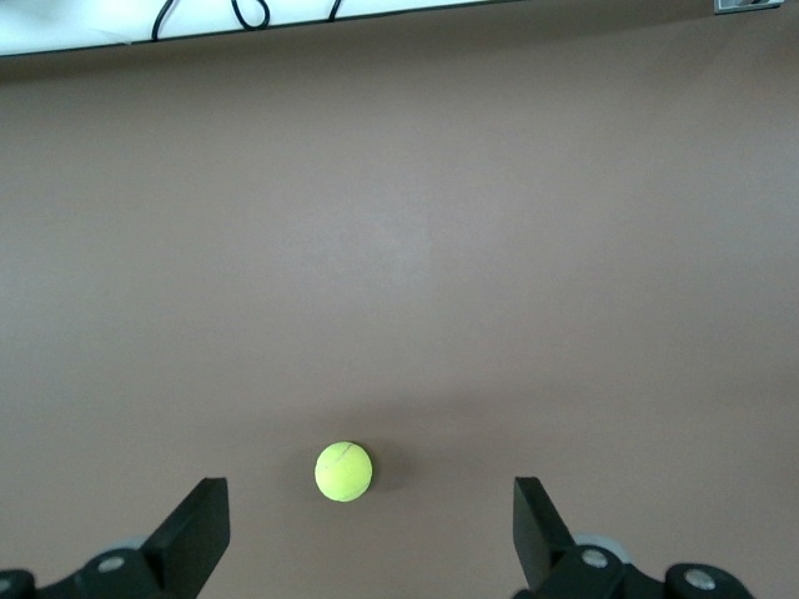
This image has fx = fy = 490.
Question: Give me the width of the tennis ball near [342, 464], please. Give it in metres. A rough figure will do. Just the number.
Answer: 0.06

